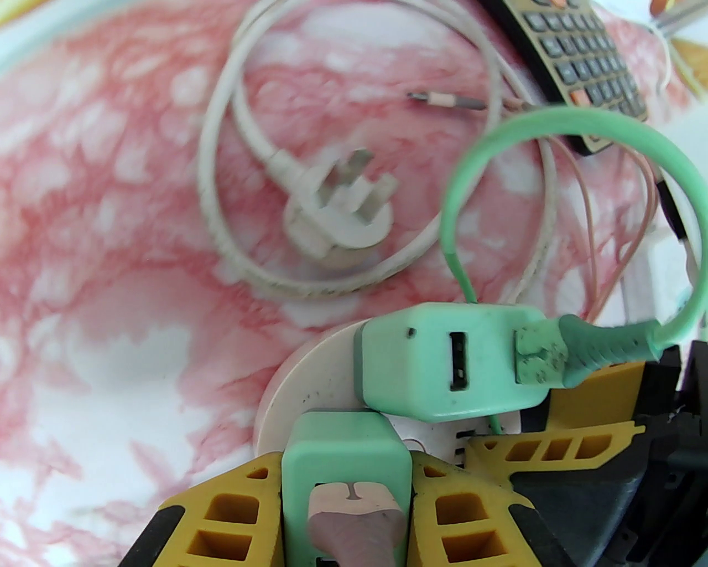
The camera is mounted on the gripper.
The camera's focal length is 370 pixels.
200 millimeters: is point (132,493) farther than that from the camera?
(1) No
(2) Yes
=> (1)
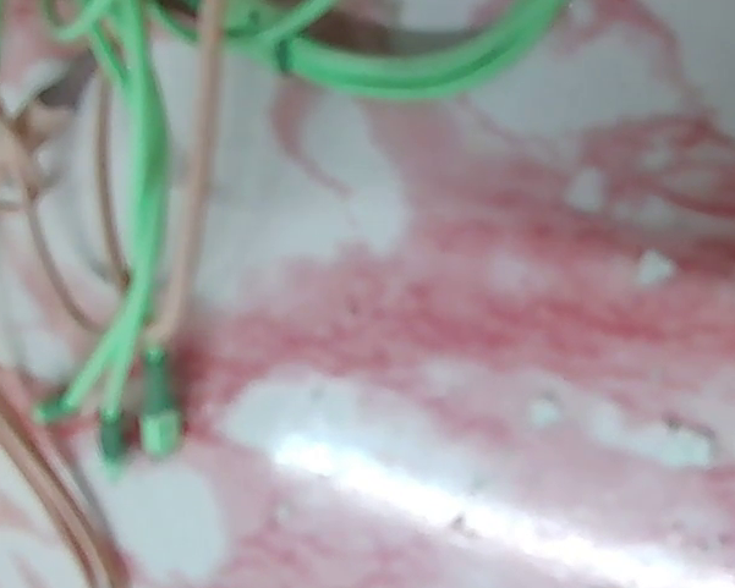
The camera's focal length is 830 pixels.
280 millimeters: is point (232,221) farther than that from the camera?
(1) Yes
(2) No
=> (2)
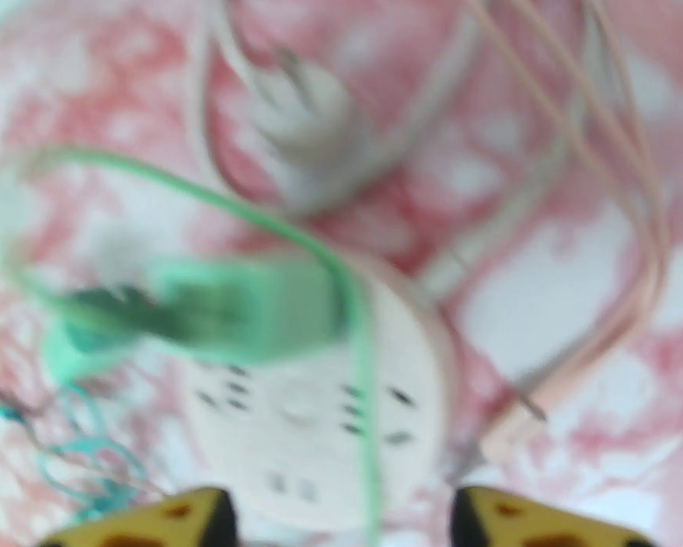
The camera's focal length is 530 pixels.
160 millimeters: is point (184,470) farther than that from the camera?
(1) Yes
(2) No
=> (1)
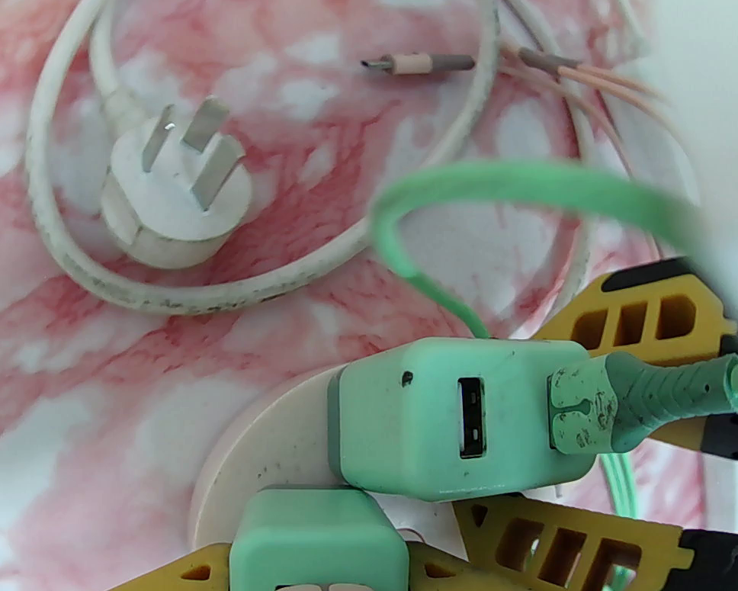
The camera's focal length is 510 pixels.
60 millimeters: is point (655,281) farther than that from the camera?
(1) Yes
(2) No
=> (1)
